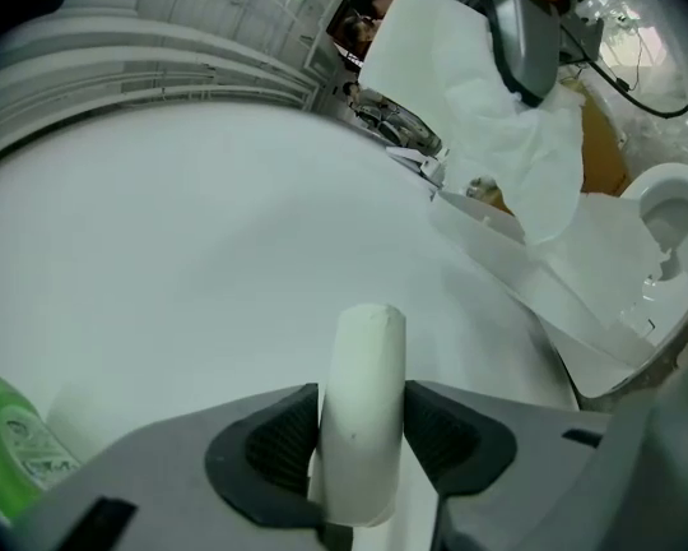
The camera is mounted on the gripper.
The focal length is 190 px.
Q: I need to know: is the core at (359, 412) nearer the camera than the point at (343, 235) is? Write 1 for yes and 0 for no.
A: 1
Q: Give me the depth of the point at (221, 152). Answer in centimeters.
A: The point at (221, 152) has a depth from the camera of 42.2 cm.
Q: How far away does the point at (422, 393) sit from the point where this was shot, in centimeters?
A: Looking through the camera, the point at (422, 393) is about 7.0 cm away.
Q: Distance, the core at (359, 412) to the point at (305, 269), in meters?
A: The segment joining the core at (359, 412) and the point at (305, 269) has a length of 0.217 m.
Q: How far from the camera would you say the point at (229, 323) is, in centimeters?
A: The distance from the camera to the point at (229, 323) is 17.8 cm.
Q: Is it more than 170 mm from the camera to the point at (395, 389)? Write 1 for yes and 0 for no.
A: 0
